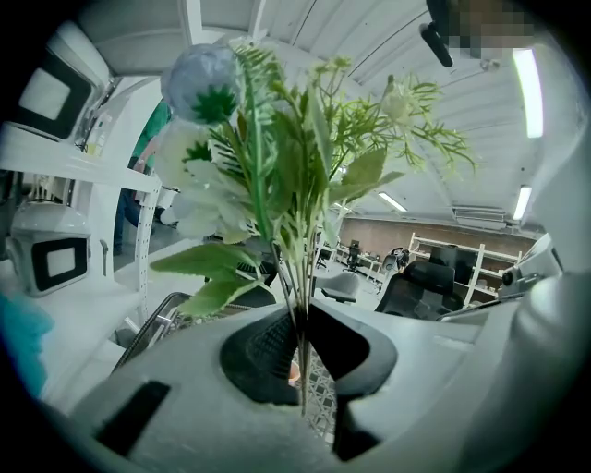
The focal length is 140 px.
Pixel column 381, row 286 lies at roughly 3.79 meters from the camera.
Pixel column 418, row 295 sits 0.70 meters from the camera.
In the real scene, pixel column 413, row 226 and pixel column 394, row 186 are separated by 2.01 meters, point to point.
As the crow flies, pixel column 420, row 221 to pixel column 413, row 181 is 2.10 meters.
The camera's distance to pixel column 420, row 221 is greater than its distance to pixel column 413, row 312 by 3.18 meters.
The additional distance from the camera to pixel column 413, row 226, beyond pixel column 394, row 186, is 0.94 meters.
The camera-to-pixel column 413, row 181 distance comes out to 2.57 meters.
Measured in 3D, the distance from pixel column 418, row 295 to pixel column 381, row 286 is 3.76 meters.
